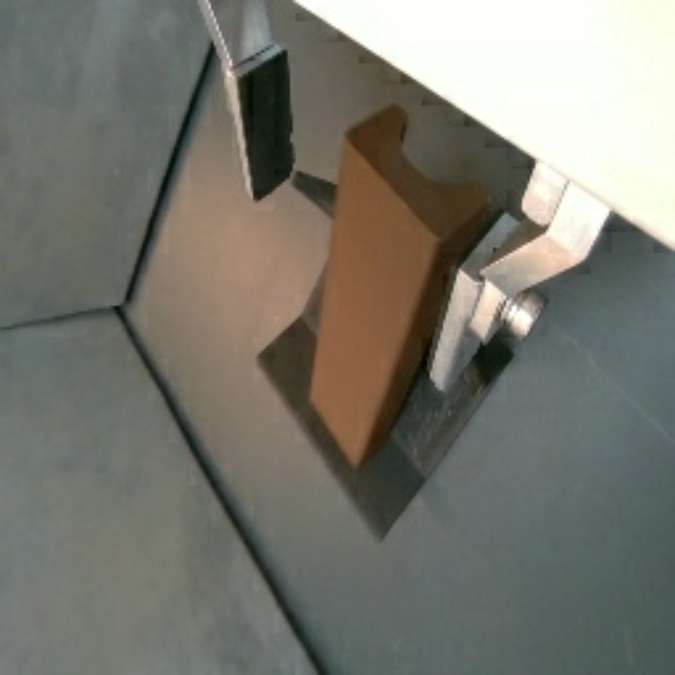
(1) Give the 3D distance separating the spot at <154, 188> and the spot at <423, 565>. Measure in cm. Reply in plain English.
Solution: I get 32.0 cm.
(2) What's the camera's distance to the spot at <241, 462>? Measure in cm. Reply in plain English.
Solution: About 34.6 cm.
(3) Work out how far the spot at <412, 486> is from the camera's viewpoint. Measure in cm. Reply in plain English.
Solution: 25.1 cm, roughly.
